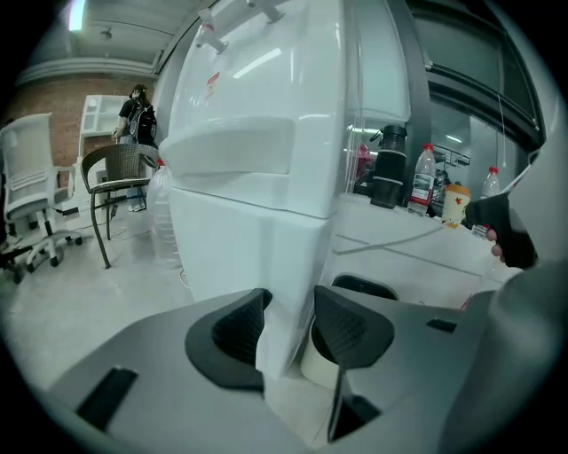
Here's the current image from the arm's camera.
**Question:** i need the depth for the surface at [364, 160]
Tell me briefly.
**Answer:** 0.36 metres, roughly.

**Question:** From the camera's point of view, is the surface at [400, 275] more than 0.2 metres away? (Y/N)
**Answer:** Y

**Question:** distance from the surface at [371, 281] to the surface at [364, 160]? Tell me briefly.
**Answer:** Looks like 0.37 metres.

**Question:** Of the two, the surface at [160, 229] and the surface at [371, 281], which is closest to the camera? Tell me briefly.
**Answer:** The surface at [371, 281] is nearer.

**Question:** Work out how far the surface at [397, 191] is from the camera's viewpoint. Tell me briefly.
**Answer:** Its depth is about 0.32 metres.

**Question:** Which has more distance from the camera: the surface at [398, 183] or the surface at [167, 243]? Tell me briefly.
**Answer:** That's the surface at [167, 243].

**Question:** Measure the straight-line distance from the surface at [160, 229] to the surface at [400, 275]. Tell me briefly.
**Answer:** Best guess: 0.93 metres.

